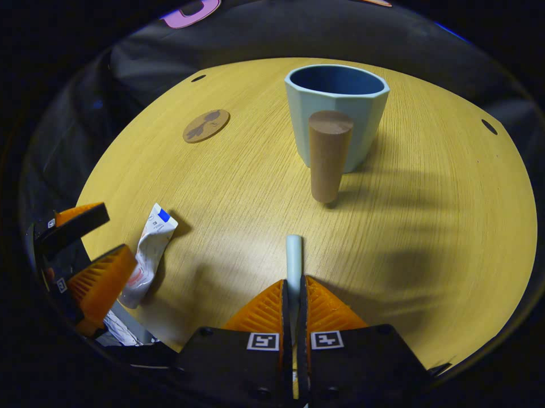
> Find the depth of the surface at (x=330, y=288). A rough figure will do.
Somewhere near 13 centimetres.
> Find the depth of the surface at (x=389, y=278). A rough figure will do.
Somewhere near 12 centimetres.
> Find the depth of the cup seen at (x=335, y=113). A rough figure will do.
Somewhere near 8 centimetres.
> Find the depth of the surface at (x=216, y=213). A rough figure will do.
Somewhere near 18 centimetres.
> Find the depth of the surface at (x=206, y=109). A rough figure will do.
Somewhere near 28 centimetres.
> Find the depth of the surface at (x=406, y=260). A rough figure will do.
Somewhere near 12 centimetres.
